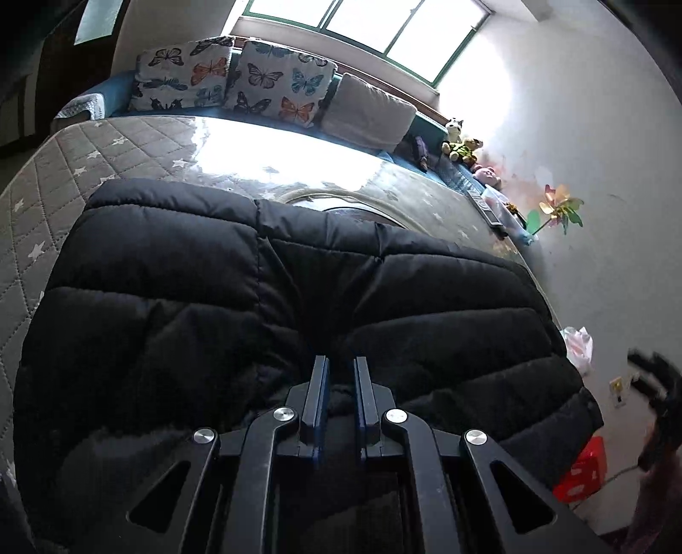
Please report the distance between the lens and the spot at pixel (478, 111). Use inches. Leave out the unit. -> 65.9
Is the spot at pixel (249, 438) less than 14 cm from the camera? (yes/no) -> Yes.
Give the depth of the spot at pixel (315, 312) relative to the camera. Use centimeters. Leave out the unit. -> 15.2
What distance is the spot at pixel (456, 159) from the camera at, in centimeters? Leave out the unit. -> 176.3
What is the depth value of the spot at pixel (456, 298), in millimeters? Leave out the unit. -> 188
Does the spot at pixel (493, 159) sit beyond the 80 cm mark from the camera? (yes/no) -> Yes.
